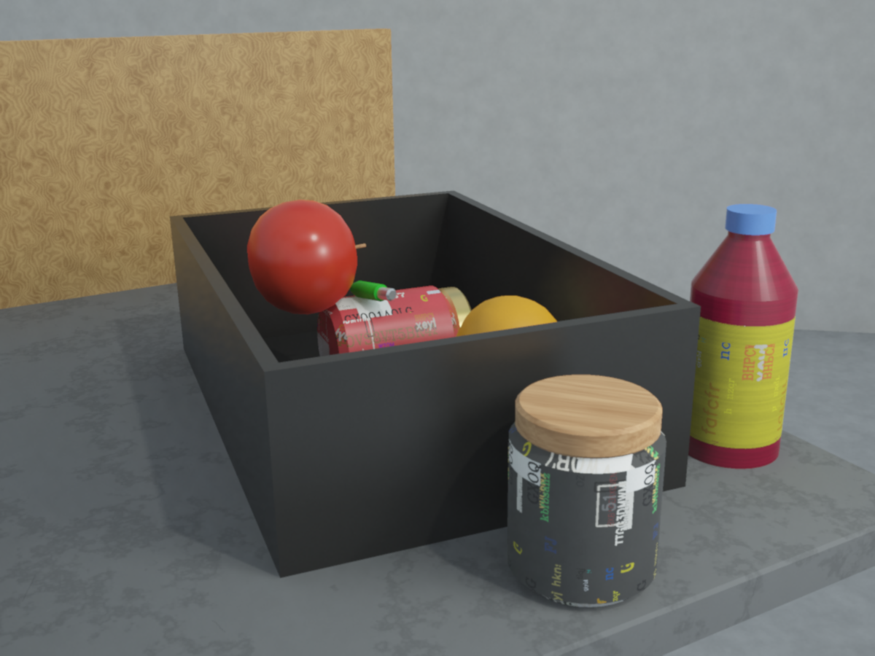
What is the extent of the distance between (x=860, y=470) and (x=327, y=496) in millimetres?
352

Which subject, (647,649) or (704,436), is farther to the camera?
(704,436)

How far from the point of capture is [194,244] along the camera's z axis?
28.36 inches

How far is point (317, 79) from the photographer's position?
1.106 m

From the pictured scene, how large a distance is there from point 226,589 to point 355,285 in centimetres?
27.7

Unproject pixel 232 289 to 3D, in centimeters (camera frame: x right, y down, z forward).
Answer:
(-18.0, -3.4, 84.2)

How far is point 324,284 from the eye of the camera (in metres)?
0.675

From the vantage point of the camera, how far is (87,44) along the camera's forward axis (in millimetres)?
978

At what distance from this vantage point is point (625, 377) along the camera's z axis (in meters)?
0.564

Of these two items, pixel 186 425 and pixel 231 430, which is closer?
pixel 231 430

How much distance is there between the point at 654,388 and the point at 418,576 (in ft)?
0.589

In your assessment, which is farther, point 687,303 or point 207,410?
point 207,410

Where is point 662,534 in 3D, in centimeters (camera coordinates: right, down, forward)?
(13.0, 11.9, 55.5)

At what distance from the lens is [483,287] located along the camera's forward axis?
0.842 metres

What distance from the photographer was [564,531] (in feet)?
1.551

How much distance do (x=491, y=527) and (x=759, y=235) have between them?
24.5 cm

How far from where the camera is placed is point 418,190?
10.395ft

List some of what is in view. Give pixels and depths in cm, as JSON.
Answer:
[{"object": "bottle", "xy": [742, 344], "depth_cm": 60.1}, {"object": "jar", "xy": [585, 489], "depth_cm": 46.2}]
